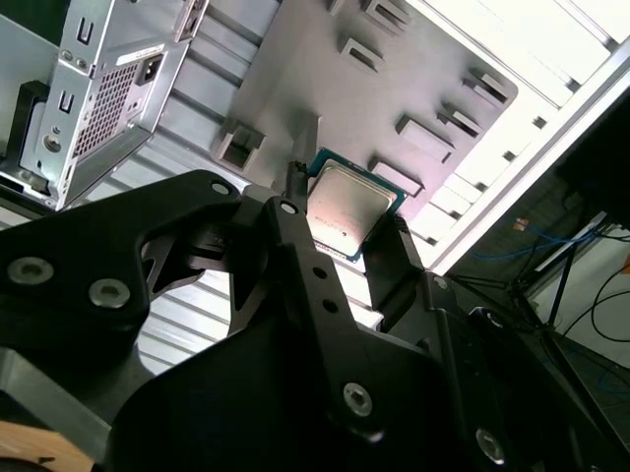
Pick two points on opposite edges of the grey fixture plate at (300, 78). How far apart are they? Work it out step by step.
Real size ~ 21.6 cm
Edge pixels: (256, 57), (464, 158)
Size in the image = sqrt((464 - 256)**2 + (158 - 57)**2) = 231 px
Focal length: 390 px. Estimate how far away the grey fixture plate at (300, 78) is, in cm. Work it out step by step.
Depth = focal length * real size / size in the image = 390 * 21.6 / 231 = 36.5 cm
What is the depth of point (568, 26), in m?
0.325
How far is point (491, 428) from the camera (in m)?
0.071
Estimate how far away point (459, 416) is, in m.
0.070
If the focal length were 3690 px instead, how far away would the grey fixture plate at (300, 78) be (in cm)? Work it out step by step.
Depth = focal length * real size / size in the image = 3690 * 21.6 / 231 = 345.0 cm
